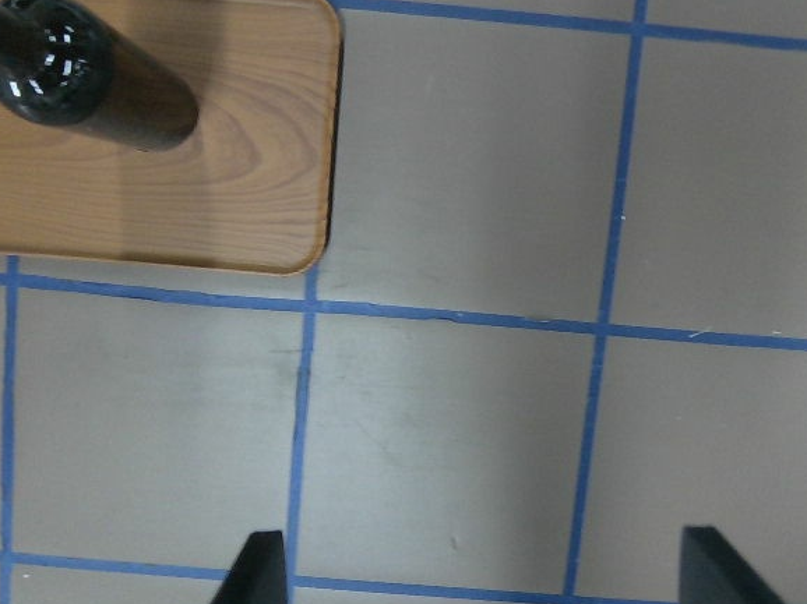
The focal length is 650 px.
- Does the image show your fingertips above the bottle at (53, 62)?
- No.
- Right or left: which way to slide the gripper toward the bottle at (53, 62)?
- Left.
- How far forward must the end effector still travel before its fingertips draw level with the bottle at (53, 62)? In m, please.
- 0.191 meters.
